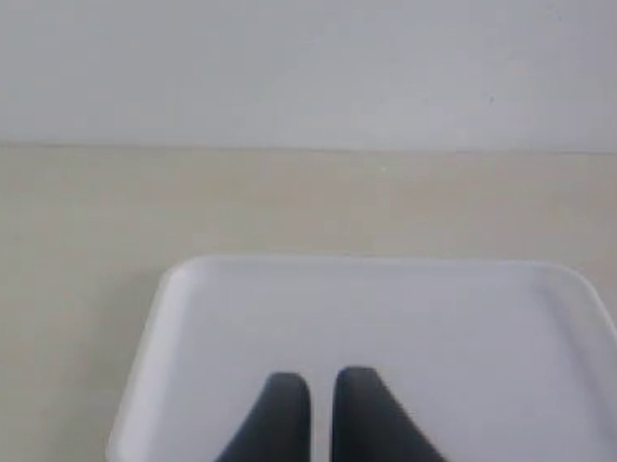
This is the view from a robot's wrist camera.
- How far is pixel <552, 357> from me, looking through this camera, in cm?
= 42.9
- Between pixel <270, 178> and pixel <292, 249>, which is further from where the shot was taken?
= pixel <270, 178>
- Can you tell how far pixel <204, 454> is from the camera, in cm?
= 36.7
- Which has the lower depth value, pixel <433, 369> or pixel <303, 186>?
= pixel <433, 369>
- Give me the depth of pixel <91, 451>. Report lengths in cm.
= 37.0
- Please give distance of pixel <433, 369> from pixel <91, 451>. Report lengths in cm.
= 17.4
